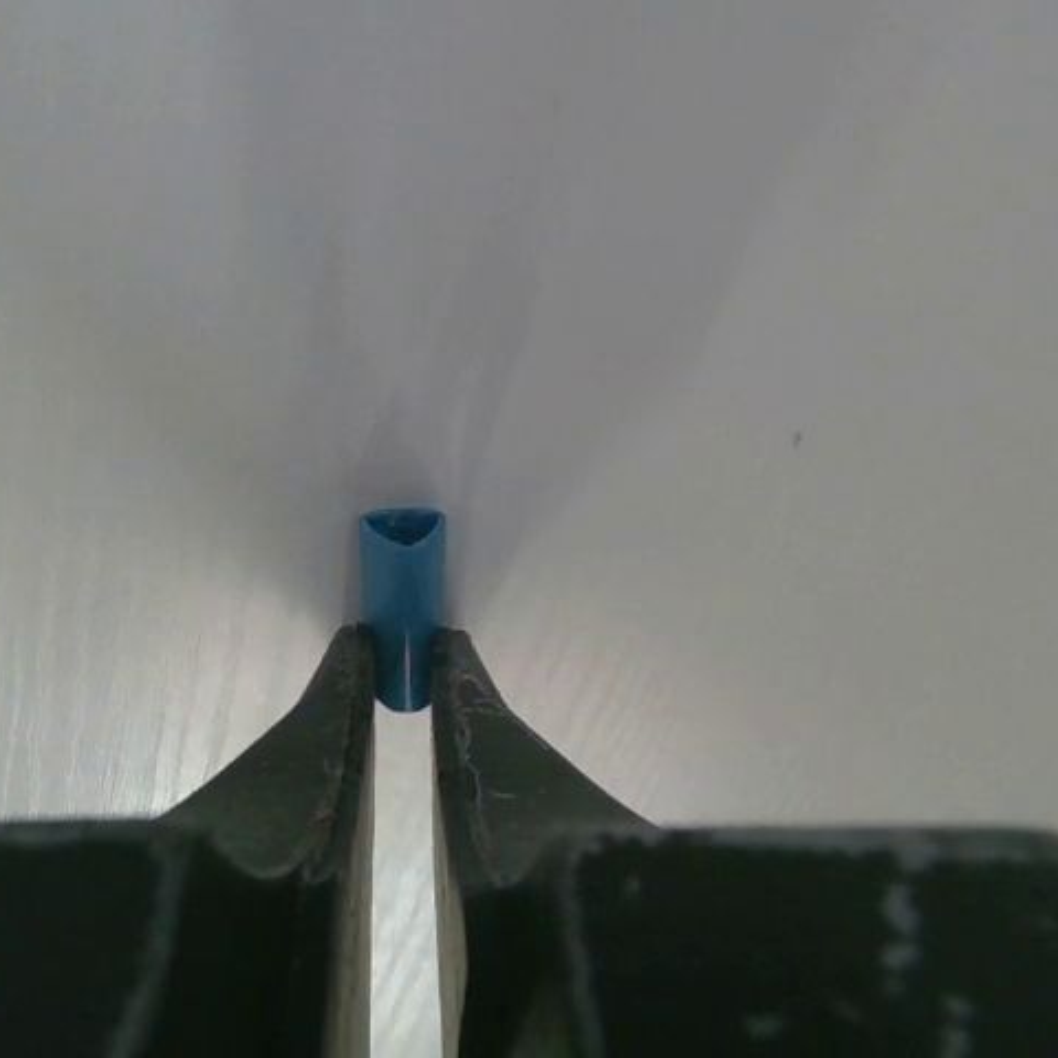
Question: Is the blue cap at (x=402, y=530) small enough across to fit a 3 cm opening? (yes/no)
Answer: yes

